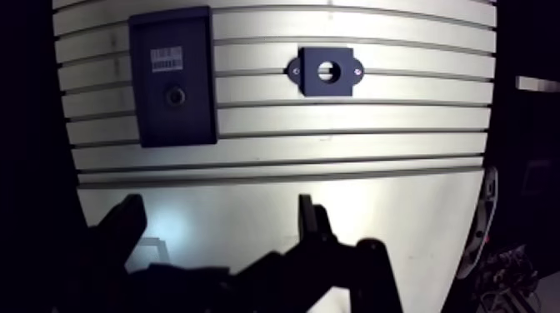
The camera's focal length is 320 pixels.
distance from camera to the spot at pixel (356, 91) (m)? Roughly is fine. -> 0.49 m
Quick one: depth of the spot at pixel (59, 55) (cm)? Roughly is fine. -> 44 cm
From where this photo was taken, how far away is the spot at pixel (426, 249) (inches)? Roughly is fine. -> 24 in
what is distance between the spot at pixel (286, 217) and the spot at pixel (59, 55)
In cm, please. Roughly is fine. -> 50 cm
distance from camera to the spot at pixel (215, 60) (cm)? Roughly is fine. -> 47 cm
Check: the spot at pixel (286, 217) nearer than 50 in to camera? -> yes
